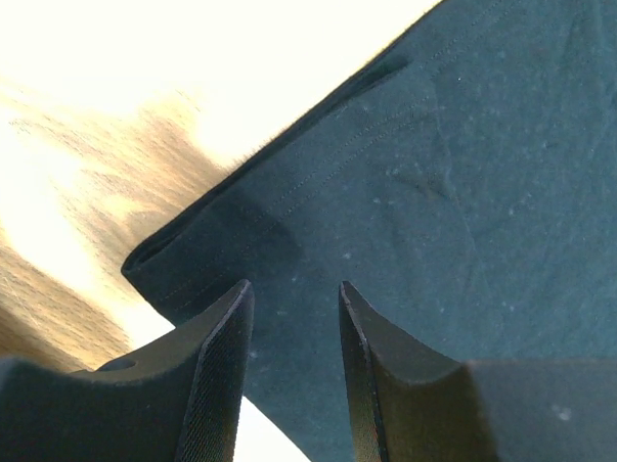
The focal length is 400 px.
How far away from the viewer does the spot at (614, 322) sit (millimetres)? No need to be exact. 273
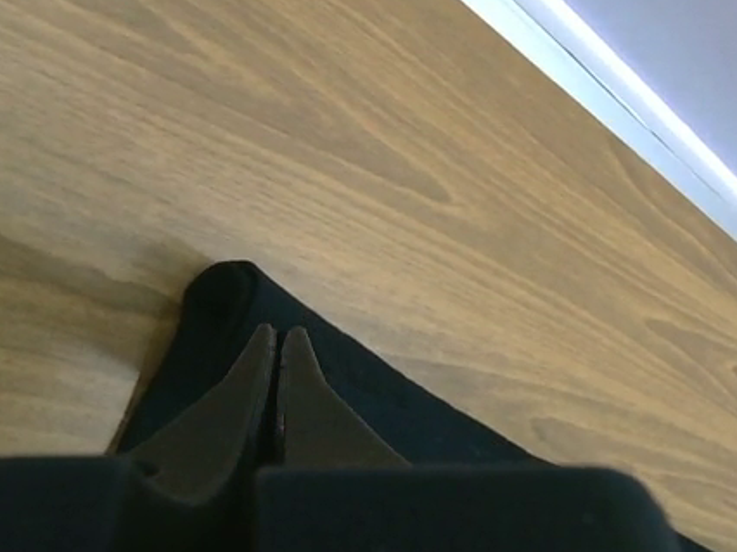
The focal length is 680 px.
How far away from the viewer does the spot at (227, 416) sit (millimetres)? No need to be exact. 95
